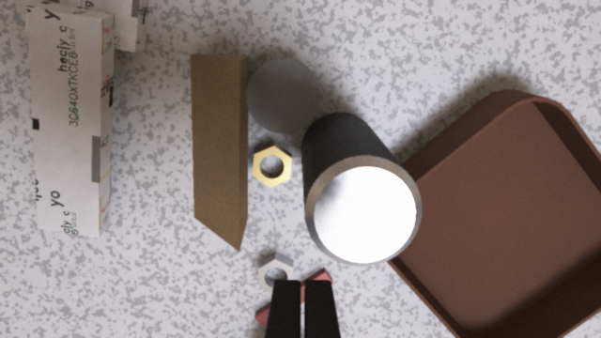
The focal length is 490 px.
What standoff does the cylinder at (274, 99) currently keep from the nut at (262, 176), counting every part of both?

0.5 inches

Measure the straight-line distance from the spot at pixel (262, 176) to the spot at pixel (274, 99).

2.2 inches

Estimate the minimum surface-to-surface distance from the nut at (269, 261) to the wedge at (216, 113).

1.3 inches

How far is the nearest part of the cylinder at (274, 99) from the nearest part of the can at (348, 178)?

0.2 inches

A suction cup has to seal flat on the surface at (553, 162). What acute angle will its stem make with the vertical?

0°

